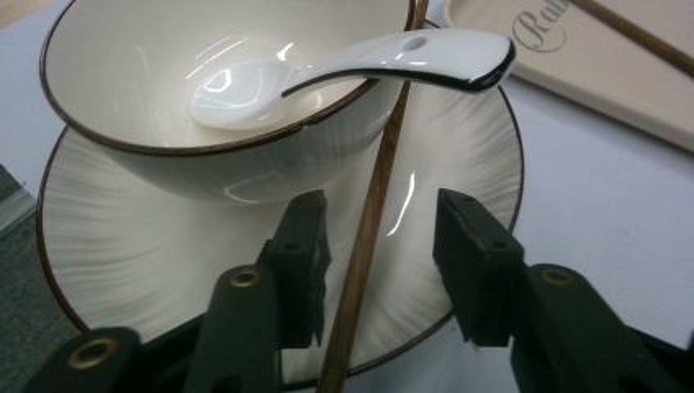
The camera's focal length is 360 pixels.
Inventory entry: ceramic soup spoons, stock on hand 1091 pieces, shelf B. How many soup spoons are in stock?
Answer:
There are 1091 pieces in stock.
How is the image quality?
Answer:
Slightly soft and grainy.
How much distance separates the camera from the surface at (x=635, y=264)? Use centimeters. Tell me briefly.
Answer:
Maybe 14 cm.
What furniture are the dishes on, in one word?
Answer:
Table
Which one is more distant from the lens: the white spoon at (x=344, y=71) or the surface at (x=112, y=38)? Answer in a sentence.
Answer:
The more distant is the surface at (x=112, y=38).
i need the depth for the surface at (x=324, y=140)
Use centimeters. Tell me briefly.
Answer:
Roughly 9 cm from the viewpoint.
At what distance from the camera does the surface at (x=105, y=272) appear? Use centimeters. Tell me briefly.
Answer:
13 cm.
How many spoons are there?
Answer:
There is one spoon.
